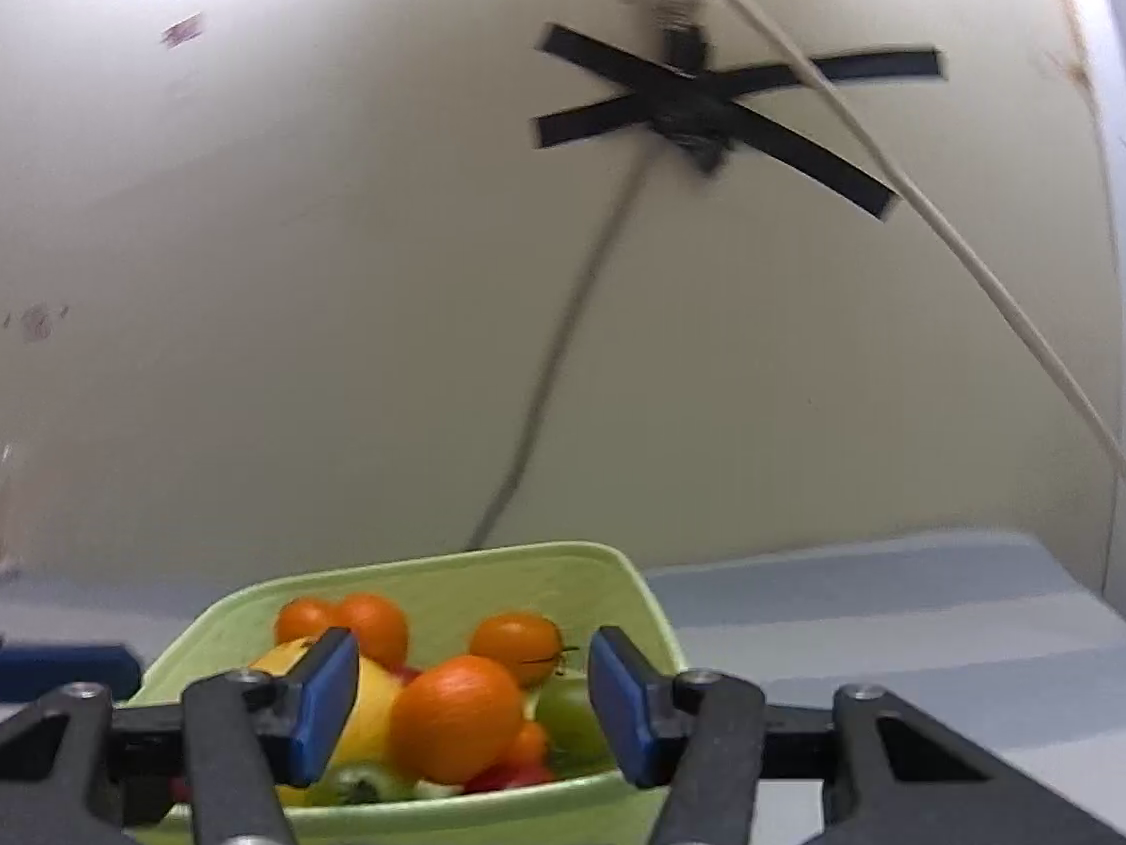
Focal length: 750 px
How wide does the hand have to open to take the large orange at x=457, y=717 in millimeters? Number only. -> 39
Which is nearer in depth, the light green basket or the large orange at x=457, y=717? -> large orange
